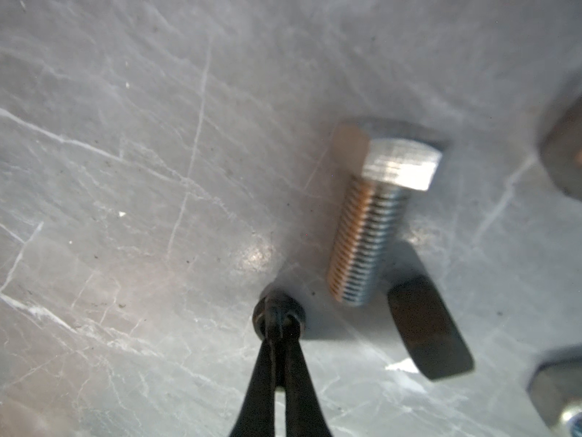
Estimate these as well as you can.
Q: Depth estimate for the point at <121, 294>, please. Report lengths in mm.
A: 115 millimeters.
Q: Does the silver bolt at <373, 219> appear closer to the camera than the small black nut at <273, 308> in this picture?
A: Yes
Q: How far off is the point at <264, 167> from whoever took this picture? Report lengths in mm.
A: I'd estimate 80 millimeters.
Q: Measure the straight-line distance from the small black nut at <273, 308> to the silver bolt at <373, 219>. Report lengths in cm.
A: It comes to 5.2 centimeters.
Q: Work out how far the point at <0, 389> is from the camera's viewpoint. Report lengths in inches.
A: 7.0 inches from the camera.
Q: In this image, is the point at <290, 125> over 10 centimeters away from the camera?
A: No
